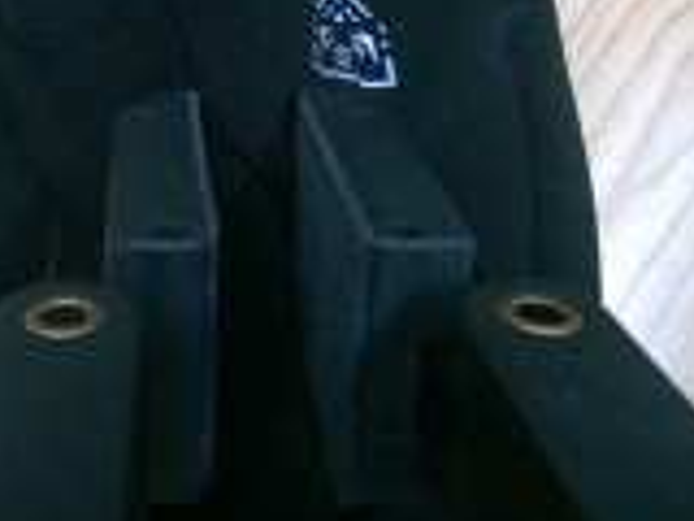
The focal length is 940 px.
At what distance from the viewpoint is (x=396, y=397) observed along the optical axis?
0.285ft

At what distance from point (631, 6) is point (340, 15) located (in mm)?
81

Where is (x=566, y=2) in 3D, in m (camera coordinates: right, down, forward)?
(0.037, -0.044, 0.167)

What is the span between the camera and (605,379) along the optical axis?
0.237ft

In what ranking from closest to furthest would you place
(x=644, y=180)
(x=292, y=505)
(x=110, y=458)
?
(x=110, y=458) → (x=292, y=505) → (x=644, y=180)

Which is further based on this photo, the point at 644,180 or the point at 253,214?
the point at 644,180

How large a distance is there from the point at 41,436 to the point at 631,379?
0.042 m

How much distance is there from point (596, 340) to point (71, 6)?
6.8cm

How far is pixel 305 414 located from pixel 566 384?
36mm

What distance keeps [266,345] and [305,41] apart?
3.4cm

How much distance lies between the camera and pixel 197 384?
84 mm

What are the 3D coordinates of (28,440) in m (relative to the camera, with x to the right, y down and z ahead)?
(-0.021, 0.012, 0.061)

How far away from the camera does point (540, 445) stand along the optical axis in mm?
65

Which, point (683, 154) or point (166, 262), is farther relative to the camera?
point (683, 154)

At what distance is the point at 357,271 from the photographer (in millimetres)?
84

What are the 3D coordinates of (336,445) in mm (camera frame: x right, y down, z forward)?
(-1, 17, 91)

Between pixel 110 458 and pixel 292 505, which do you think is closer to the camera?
pixel 110 458

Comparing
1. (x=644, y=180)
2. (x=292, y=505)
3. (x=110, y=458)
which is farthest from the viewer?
(x=644, y=180)

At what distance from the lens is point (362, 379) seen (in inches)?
3.38

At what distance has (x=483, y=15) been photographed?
11.1 centimetres

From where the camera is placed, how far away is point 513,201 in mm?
109

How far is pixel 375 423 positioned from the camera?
0.087 metres
